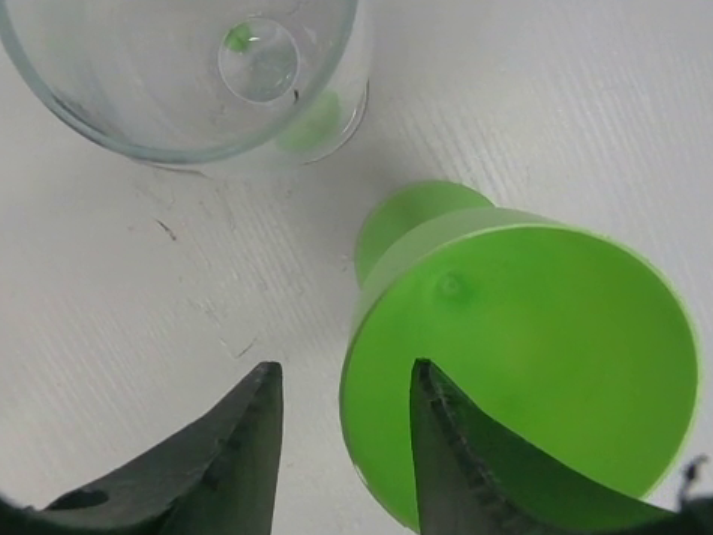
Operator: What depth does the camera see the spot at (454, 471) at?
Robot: The camera is 3.5 in from the spot at (454, 471).
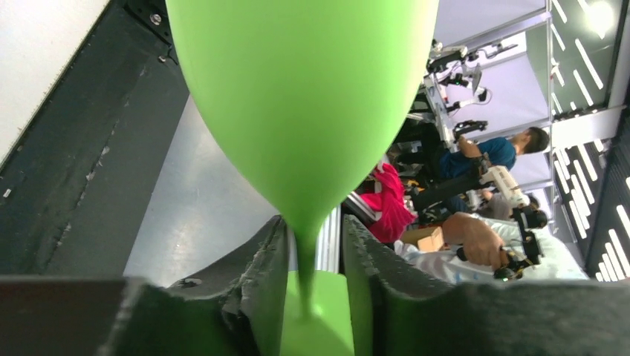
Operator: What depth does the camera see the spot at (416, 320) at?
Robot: The camera is 1.9 in from the spot at (416, 320).
